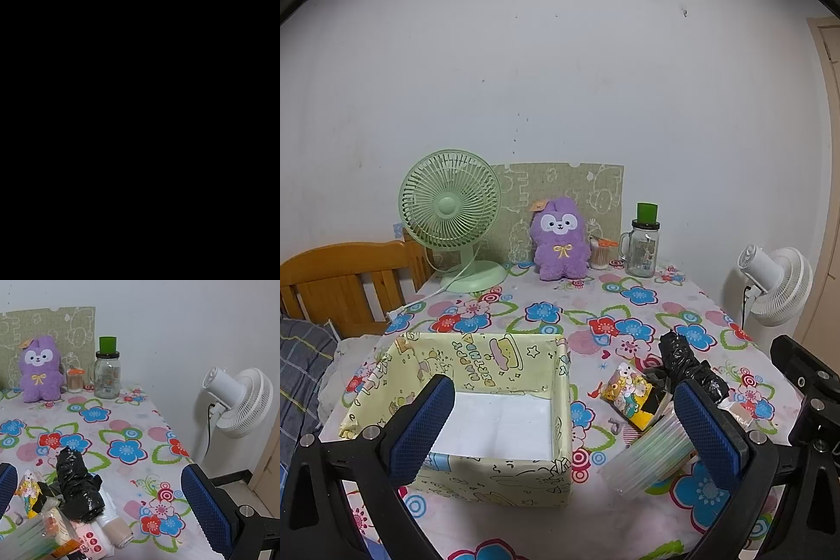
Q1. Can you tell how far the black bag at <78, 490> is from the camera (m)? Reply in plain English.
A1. About 0.237 meters.

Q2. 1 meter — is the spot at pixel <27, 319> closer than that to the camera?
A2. yes

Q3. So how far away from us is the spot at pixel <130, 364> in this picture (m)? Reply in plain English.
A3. About 0.763 meters from the camera.

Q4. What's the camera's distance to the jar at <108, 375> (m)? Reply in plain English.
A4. The depth is 0.614 meters.

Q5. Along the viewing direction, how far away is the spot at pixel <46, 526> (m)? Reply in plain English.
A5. 0.198 meters or so.

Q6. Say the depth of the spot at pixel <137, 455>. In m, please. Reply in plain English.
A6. It's 0.418 meters away.

